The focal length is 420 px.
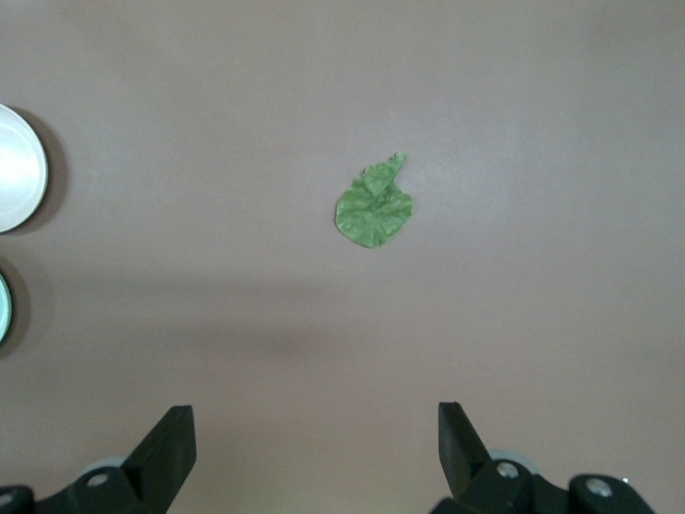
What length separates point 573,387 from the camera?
644mm

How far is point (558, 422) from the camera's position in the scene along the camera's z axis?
64.9cm

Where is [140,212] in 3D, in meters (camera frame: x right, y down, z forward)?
(-0.315, -0.071, 0.635)

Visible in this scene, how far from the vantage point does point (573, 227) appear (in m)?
0.621

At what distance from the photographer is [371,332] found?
0.643 metres

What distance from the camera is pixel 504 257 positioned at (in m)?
0.628

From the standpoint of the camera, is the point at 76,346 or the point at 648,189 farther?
the point at 76,346

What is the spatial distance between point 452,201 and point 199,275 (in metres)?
0.403

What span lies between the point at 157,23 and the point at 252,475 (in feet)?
2.348

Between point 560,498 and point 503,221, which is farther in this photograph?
point 503,221

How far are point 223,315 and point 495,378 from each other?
43.6cm

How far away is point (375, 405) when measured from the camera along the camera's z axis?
65.3 centimetres

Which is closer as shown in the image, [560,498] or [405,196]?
[560,498]

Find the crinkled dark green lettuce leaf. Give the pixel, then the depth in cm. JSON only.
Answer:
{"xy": [374, 209], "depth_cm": 62.6}

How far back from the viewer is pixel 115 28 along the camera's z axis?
2.004 ft

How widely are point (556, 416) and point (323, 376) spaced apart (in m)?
0.372

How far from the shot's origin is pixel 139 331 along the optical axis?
651mm

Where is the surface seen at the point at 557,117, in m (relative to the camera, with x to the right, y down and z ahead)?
(0.313, -0.209, 0.607)
